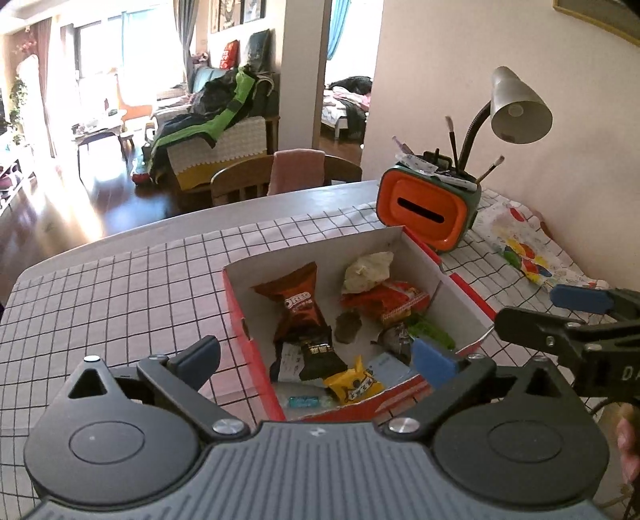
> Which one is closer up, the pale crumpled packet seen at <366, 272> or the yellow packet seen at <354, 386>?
the yellow packet
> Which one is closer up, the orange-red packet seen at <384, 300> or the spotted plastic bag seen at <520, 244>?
the orange-red packet
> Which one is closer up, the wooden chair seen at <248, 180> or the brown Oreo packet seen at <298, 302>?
the brown Oreo packet
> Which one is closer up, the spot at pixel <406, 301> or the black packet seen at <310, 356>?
the black packet seen at <310, 356>
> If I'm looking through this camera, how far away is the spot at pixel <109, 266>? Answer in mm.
around 490 mm
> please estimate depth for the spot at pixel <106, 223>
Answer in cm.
around 197.6 cm
